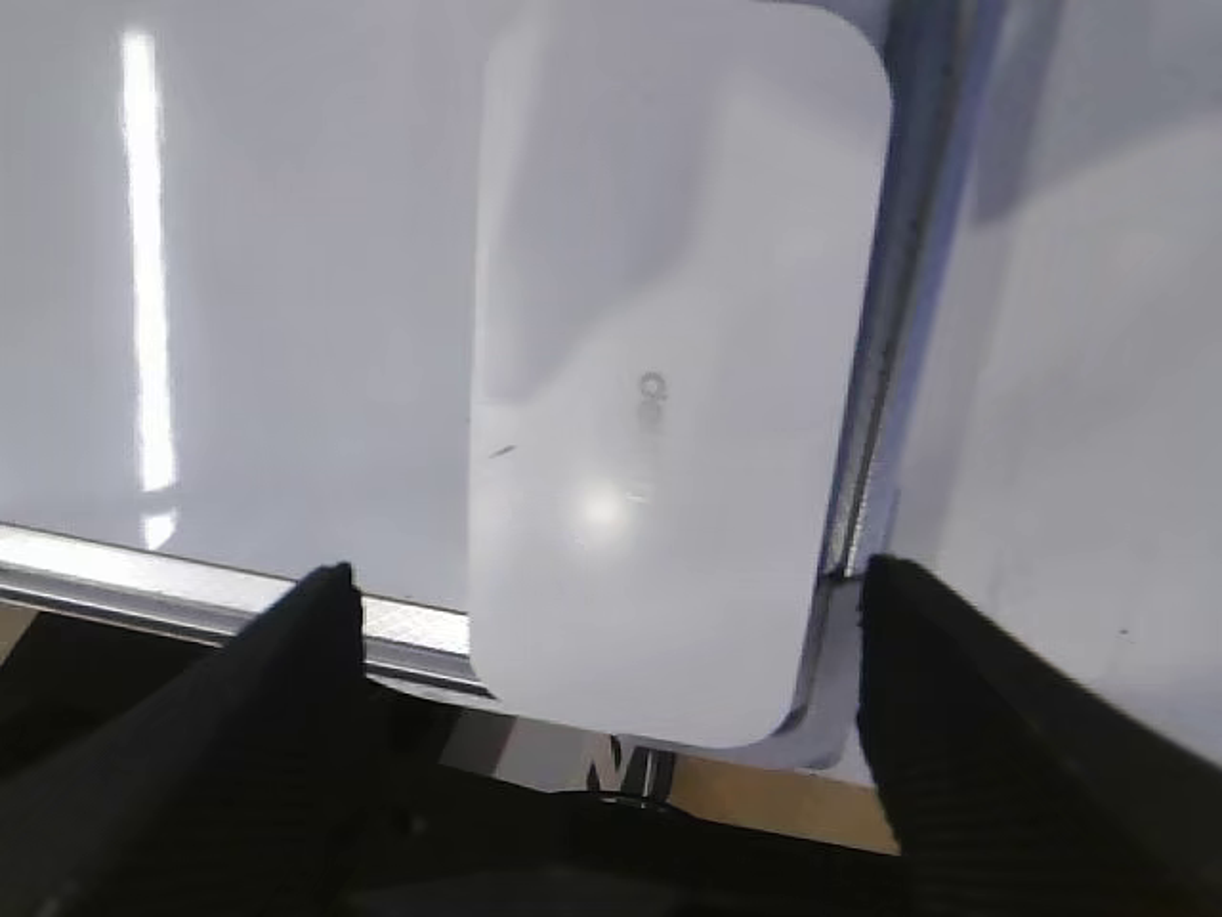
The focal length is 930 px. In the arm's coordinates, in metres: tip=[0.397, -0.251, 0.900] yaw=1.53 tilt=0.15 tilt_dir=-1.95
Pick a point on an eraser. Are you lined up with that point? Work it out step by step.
Eraser: at (678, 365)
Going straight down, the gripper lands at: (635, 484)
Error right in the image ≈ 0.007 m
Error up in the image ≈ 0.020 m
Image right, in the arm's axes = (cos(yaw), sin(yaw)) = (cos(1.53), sin(1.53)) = (0.041, 0.999)
Image up, in the arm's axes = (-sin(yaw), cos(yaw)) = (-0.999, 0.041)
Move = error right · image right + error up · image up = 0.007 · (0.041, 0.999) + 0.020 · (-0.999, 0.041) = (-0.020, 0.008) m
Goal = tip + move = (0.397, -0.251) + (-0.020, 0.008) = (0.377, -0.243) m
Length of the move = √((-0.020)² + 0.008²) = 0.022 m
Lined up (within 0.02 m)? 0.022 ≥ 0.02, so no
